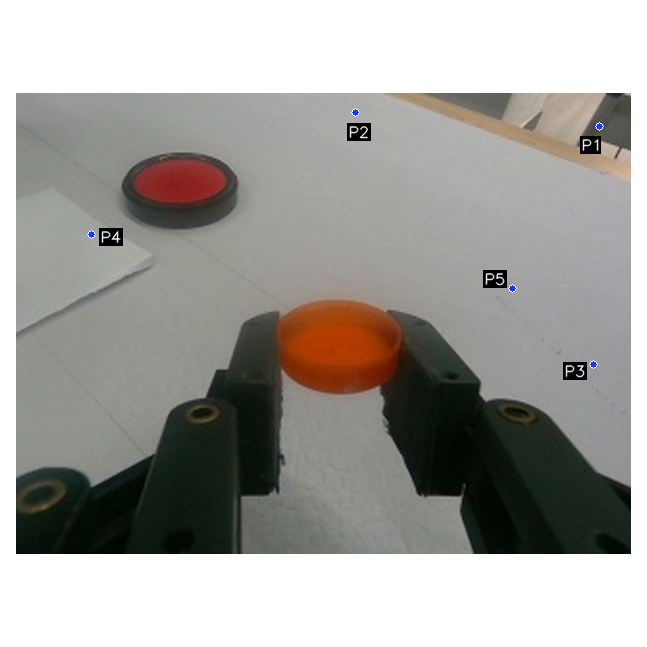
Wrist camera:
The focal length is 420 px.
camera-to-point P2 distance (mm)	381
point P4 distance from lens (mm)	223
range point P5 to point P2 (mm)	238
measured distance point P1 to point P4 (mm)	1586
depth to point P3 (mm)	203
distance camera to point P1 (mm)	1340
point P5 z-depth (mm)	235
